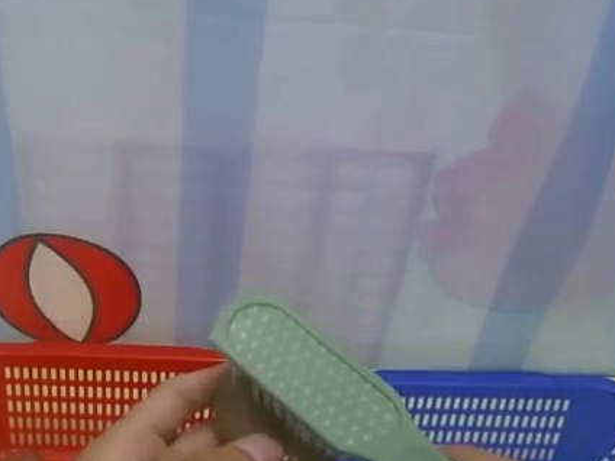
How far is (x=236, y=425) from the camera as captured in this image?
280 millimetres

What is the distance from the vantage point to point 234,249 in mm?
636

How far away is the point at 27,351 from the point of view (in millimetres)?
542

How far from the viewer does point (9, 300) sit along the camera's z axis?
0.643m

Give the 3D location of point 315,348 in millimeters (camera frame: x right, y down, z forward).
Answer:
(2, 49, 281)

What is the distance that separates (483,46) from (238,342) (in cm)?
37.6

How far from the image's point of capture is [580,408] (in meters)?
0.602

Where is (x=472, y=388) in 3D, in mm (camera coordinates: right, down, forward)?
(127, 137, 598)

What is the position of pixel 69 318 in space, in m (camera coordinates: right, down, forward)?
(-0.217, 0.087, 0.656)

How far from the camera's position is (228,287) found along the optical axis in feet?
2.147

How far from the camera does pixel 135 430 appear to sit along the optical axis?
0.260m

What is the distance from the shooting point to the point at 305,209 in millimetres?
622

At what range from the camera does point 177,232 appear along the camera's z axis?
62.5 centimetres

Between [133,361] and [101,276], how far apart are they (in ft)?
0.339
